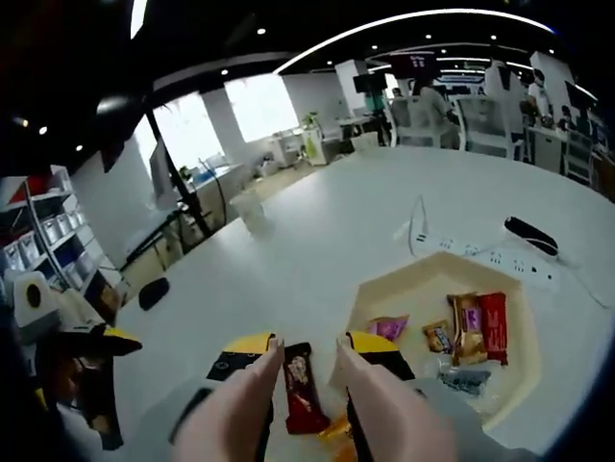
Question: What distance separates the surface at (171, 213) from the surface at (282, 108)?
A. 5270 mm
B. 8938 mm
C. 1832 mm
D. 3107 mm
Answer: A.

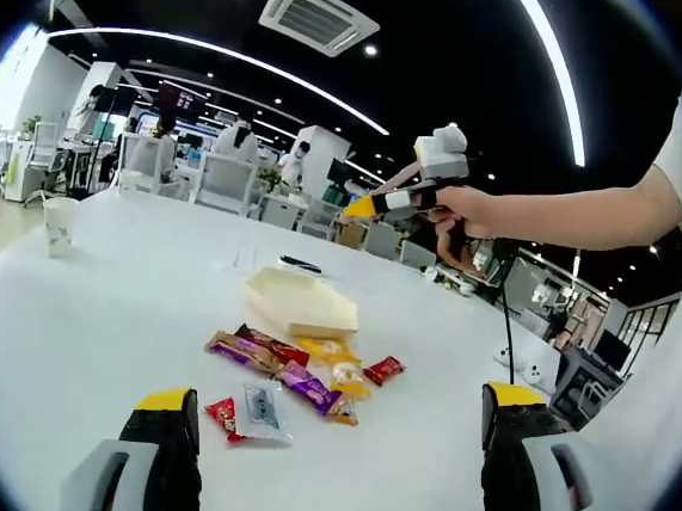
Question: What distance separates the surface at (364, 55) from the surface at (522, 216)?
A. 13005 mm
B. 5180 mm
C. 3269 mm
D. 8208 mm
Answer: C.

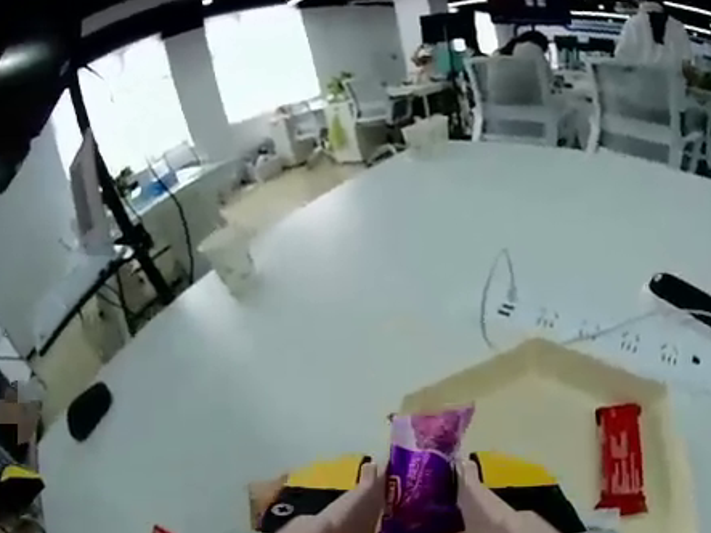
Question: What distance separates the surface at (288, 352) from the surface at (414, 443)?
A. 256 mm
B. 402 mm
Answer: A.

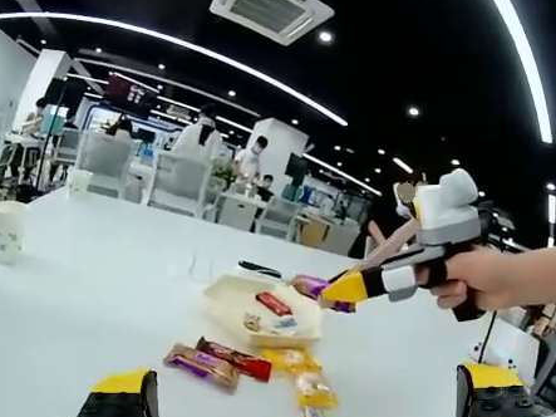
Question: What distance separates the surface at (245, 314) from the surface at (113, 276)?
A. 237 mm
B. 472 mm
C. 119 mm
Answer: A.

